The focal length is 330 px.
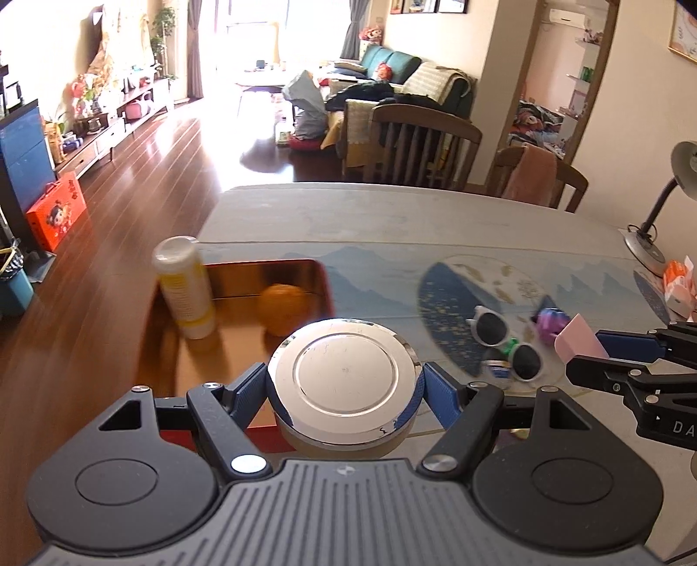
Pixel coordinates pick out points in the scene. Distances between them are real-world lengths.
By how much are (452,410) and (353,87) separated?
2455 millimetres

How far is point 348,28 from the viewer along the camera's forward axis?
3.465 metres

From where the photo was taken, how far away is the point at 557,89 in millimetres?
3072

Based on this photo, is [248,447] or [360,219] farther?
[360,219]

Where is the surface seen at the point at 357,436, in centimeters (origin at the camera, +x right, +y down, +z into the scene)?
(0.5, 5.7, 12.0)

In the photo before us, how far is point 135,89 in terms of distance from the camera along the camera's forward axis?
8.418ft

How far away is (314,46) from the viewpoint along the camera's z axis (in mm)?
3656

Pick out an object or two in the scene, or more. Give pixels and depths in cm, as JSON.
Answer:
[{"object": "small purple toy", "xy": [549, 321], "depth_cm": 36.2}, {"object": "upright cream-and-yellow bottle", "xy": [185, 287], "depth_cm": 27.3}, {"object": "shiny silver lid", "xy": [344, 376], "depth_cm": 14.0}, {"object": "orange ball", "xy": [282, 308], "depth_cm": 31.3}]

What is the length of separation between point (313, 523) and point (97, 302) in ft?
5.457

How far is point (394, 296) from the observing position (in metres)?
0.417

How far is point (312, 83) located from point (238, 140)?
933mm

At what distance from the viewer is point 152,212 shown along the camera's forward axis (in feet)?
5.766

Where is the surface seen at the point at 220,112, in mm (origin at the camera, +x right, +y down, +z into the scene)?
(-1488, -2150, 3314)

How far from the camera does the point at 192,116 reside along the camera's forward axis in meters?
3.222

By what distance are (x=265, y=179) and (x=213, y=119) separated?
1783 mm

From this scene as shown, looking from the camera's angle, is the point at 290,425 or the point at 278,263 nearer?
the point at 290,425

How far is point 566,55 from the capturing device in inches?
105.58

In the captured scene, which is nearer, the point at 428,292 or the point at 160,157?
the point at 428,292
